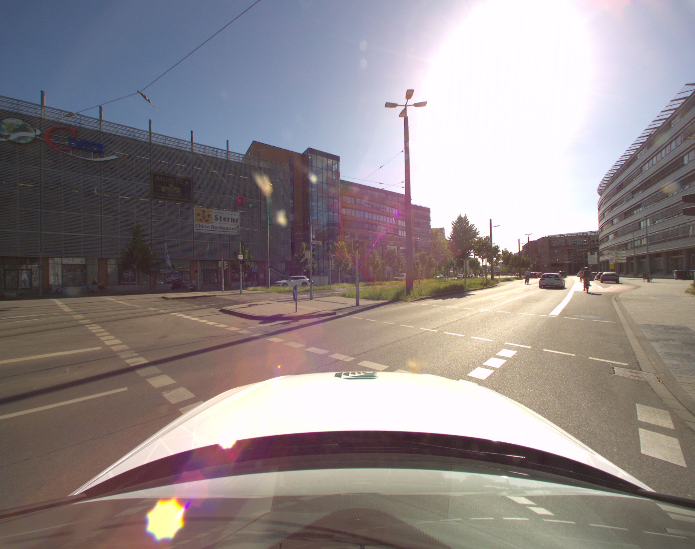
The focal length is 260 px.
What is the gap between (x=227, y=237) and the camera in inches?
1754

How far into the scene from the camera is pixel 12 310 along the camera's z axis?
13.6 meters

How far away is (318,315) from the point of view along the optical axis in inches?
373

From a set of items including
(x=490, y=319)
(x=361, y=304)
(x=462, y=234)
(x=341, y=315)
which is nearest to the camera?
(x=490, y=319)

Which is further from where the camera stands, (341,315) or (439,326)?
(341,315)

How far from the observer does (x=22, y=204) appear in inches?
1241

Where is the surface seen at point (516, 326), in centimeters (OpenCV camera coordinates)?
(472, 151, 749)

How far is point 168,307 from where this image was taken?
43.8 ft

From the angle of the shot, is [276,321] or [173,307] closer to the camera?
[276,321]

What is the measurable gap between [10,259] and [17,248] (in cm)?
326

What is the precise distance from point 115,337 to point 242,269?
32946mm

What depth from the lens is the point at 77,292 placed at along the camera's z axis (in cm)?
3263

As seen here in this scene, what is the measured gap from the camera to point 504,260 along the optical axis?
5145cm

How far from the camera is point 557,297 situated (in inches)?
598

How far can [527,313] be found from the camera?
960 centimetres

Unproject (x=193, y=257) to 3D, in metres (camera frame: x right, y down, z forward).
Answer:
(-25.42, -2.44, 41.58)

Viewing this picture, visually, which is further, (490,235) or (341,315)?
(490,235)

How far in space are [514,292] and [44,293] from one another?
4990 centimetres

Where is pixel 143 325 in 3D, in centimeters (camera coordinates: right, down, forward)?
(-652, 160, 811)

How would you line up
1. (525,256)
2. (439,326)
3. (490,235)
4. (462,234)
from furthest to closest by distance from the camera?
(525,256)
(490,235)
(462,234)
(439,326)

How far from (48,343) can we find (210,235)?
136 feet

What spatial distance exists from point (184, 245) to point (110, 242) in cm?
854

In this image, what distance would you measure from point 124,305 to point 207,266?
108ft
